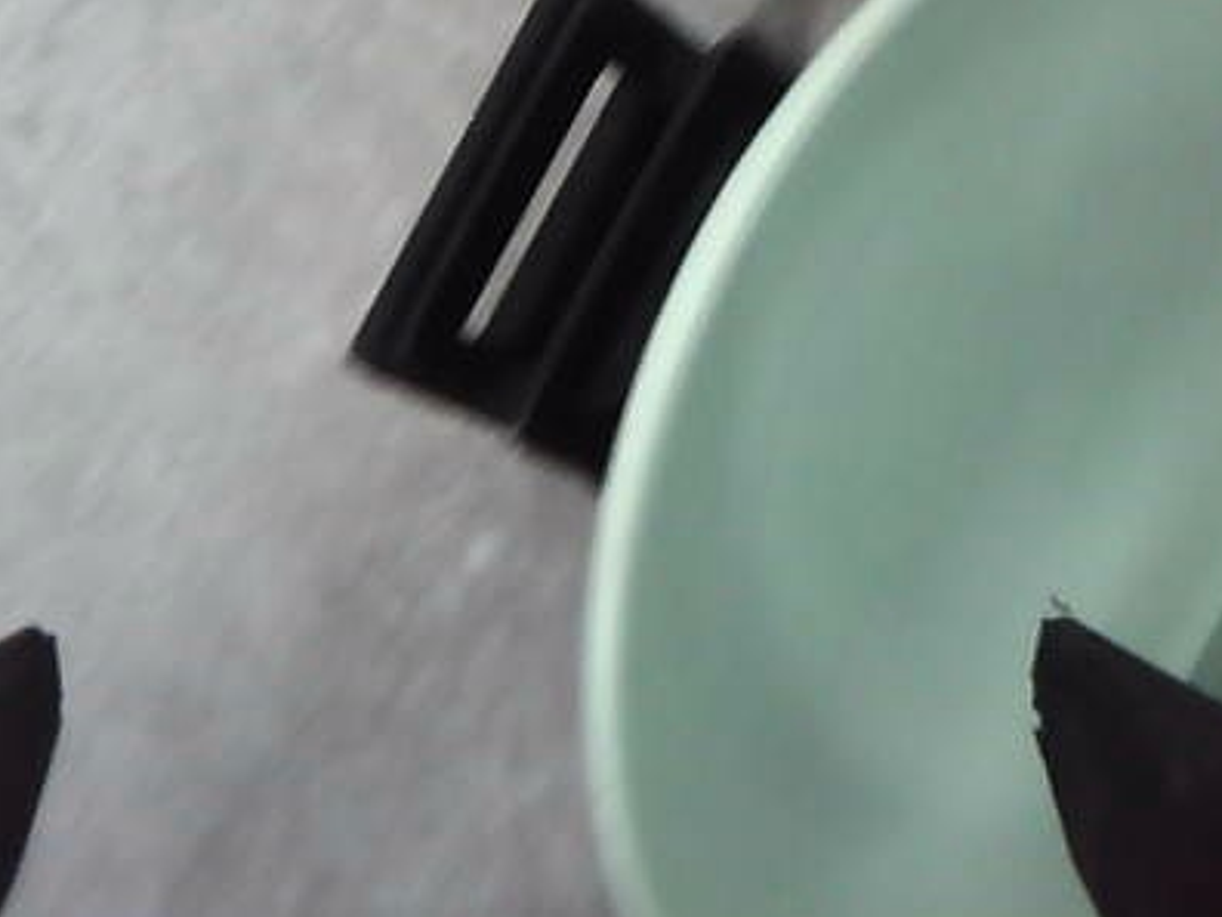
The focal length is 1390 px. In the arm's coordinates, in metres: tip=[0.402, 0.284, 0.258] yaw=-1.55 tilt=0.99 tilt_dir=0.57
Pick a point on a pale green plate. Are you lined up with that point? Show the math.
Pale green plate: at (1029, 301)
Where the gripper would land, going straight down: (1218, 845)
Gap right in the image ≈ 0.018 m (measured in the arm's xy plane; from this camera angle, the point appears left of the landing spot)
Gap up in the image ≈ 0.066 m
Image right, in the arm's axes = (cos(yaw), sin(yaw)) = (cos(-1.55), sin(-1.55)) = (0.021, -1.000)
Image up, in the arm's axes = (-sin(yaw), cos(yaw)) = (1.000, 0.021)
Move = gap right * image right + gap up * image up = 0.018 * (0.021, -1.000) + 0.066 * (1.000, 0.021) = (0.066, -0.017) m
New position = tip + move = (0.402, 0.284) + (0.066, -0.017) = (0.468, 0.267) m
Length of the move = sqrt(0.066^2 + (-0.017)^2) = 0.068 m
Lined up (within 0.02 m)? 0.068 >= 0.02, so no
